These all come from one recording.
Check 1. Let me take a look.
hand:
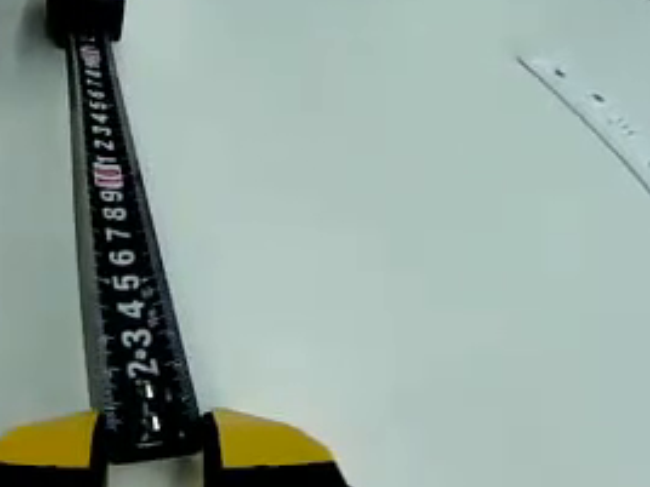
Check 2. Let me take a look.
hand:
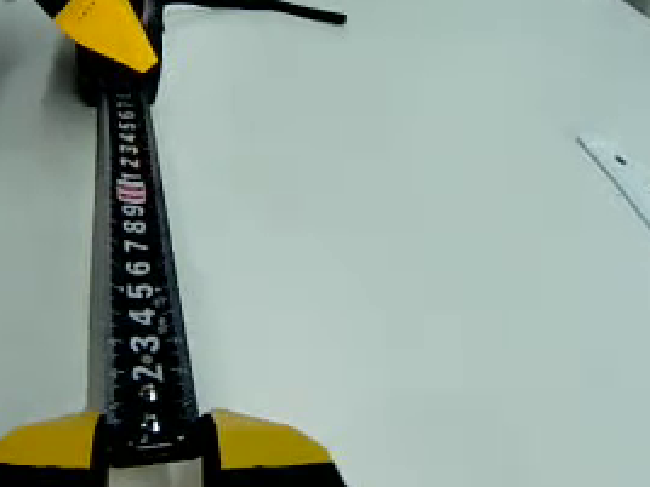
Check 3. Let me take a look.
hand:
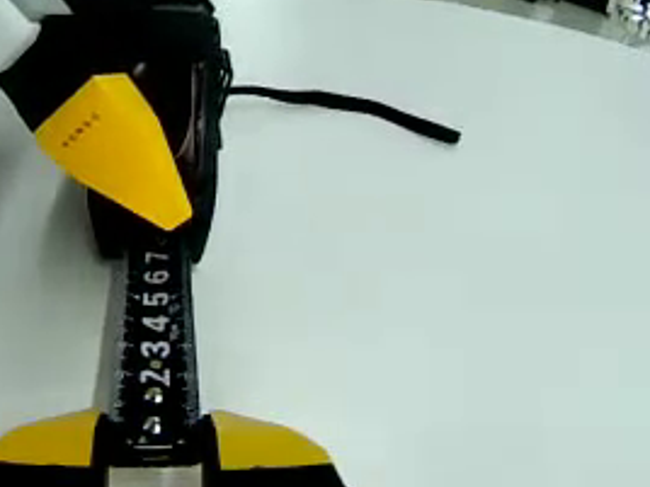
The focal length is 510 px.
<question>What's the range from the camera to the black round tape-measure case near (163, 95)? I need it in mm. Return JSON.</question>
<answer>{"answer_mm": 160}</answer>
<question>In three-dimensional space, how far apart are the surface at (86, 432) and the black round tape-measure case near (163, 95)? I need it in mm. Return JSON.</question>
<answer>{"answer_mm": 115}</answer>
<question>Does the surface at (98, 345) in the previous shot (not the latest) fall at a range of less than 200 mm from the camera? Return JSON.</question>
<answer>{"answer": true}</answer>
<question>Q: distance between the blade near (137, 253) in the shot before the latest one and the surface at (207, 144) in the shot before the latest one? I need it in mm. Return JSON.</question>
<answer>{"answer_mm": 95}</answer>
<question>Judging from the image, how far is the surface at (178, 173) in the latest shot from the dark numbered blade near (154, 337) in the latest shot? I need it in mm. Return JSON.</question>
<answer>{"answer_mm": 59}</answer>
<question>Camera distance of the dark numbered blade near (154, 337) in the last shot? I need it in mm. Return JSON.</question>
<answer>{"answer_mm": 134}</answer>
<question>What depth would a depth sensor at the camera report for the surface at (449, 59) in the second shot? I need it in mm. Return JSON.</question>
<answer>{"answer_mm": 365}</answer>
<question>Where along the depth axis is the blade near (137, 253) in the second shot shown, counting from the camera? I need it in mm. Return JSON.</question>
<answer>{"answer_mm": 153}</answer>
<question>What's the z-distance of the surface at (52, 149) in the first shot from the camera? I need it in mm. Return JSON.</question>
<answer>{"answer_mm": 188}</answer>
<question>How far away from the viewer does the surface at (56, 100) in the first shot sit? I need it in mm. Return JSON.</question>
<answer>{"answer_mm": 211}</answer>
